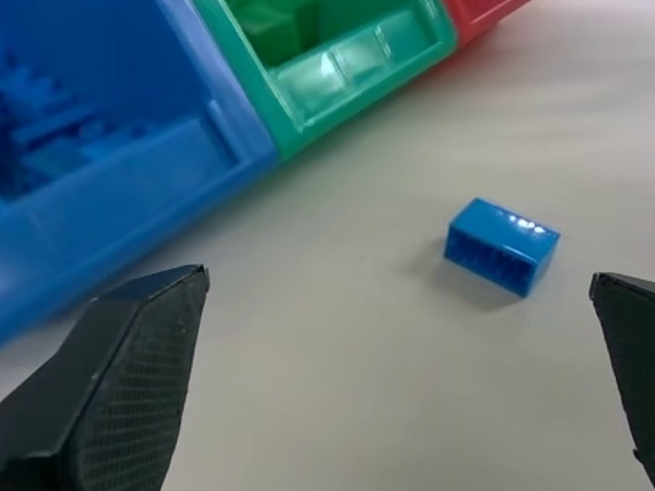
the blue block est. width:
3.3 cm
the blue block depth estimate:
18.0 cm
